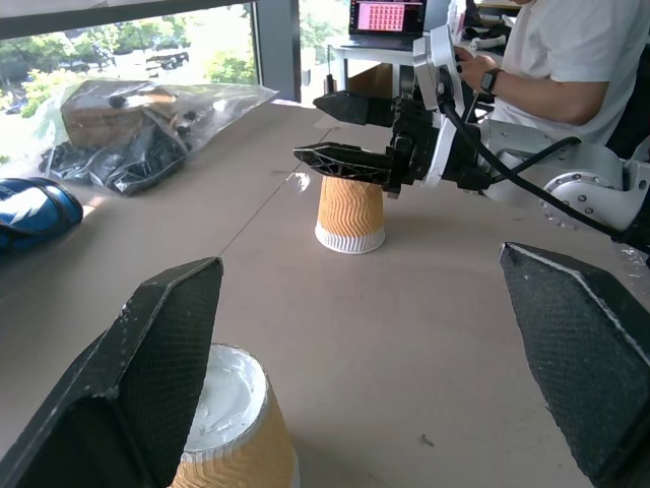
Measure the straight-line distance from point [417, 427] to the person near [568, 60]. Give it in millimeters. Roughly 954 millimetres
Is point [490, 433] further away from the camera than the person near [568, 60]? No
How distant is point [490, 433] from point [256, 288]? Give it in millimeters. Roughly 214 millimetres
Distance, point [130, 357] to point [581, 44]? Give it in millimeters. Roughly 1078 millimetres
